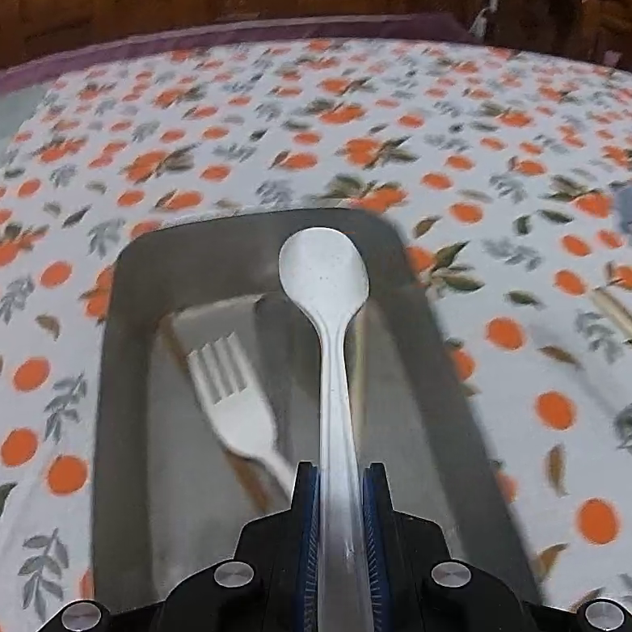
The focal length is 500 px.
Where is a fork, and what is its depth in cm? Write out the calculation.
Position in the image: (232, 398)
Edge pixels: (216, 435), (272, 411)
Apparent span = sqrt((272 - 216)^2 + (435 - 411)^2) = 61 px
True span ≈ 2.4 cm
Depth = focal length * true span / apparent span = 500 * 2.4 / 61 = 19.7 cm
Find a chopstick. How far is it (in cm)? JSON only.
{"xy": [609, 306], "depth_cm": 26.2}
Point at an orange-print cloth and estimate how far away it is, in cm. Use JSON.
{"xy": [493, 157], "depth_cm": 36.1}
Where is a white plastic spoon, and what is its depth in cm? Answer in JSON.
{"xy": [322, 270], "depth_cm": 16.3}
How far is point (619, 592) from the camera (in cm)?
16.3
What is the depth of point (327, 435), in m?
0.135
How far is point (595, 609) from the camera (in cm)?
6.5
